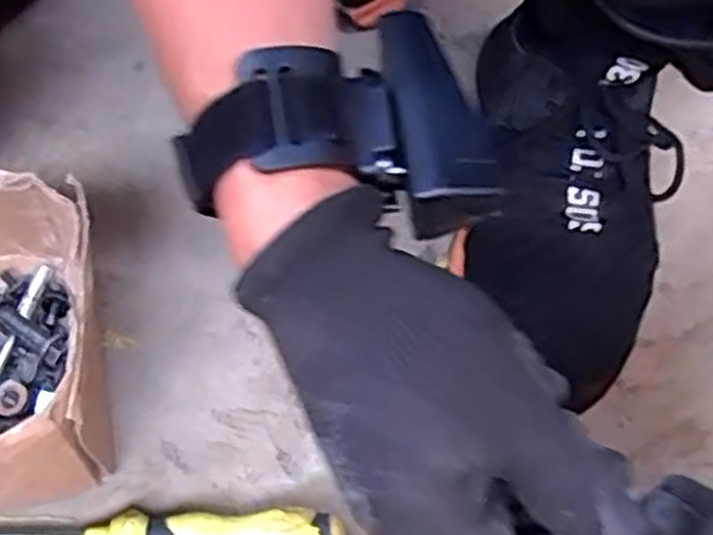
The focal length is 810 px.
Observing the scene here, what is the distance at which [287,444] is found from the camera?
1.350 feet

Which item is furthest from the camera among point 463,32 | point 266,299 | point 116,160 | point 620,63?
point 463,32

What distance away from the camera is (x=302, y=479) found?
1.325ft

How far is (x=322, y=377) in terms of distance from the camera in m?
0.225

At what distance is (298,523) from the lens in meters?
0.367

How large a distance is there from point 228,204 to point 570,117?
0.737 feet

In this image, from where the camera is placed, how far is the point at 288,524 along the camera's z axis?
366 mm

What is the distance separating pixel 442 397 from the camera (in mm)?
217

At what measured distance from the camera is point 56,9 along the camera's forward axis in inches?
20.87

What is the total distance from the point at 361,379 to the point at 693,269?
1.119ft

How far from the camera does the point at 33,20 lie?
0.525 metres

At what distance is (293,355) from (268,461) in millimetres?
192

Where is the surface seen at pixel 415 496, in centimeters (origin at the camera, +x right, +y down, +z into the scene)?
(1.6, 6.3, 21.9)

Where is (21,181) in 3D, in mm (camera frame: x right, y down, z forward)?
(-151, -38, 356)

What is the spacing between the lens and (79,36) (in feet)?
1.708

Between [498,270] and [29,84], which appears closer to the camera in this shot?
[498,270]

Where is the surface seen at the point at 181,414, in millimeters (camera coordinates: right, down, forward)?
(-93, 78, 415)

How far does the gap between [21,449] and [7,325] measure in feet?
0.376

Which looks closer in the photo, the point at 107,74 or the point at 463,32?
the point at 107,74

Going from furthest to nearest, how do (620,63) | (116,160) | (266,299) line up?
(116,160)
(620,63)
(266,299)

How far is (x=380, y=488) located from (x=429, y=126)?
4.39 inches

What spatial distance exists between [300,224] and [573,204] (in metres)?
0.228

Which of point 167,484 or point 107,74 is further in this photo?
point 107,74
